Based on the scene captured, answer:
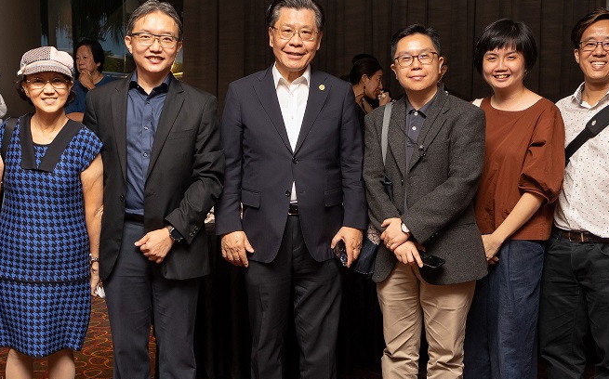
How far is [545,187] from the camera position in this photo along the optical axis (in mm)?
2772

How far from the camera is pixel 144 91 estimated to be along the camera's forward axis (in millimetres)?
2706

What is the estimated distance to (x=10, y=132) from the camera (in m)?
2.63

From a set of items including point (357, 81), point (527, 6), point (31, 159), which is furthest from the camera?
point (527, 6)

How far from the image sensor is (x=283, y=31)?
268 centimetres

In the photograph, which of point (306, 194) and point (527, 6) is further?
point (527, 6)

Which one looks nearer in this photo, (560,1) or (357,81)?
(357,81)

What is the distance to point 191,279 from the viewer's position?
9.10ft

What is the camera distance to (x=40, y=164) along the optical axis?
254 cm

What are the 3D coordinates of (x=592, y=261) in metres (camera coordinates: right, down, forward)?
(1.04, 0.26, 2.86)

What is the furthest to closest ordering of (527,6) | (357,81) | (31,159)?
(527,6), (357,81), (31,159)

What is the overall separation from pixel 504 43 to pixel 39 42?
5.22 metres

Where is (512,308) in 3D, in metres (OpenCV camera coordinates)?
(0.77, 0.44, 2.91)

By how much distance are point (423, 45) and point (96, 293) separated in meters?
1.46

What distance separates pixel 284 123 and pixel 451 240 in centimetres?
72

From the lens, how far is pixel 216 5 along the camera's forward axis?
25.5 ft

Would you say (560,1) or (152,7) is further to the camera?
(560,1)

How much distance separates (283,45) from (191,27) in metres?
5.34

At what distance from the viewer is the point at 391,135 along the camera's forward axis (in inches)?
110

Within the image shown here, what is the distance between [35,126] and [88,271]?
553 millimetres

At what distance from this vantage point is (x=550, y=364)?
9.97ft

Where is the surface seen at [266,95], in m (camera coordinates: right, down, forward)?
(-0.14, -0.34, 2.74)

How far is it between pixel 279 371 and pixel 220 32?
5475 mm
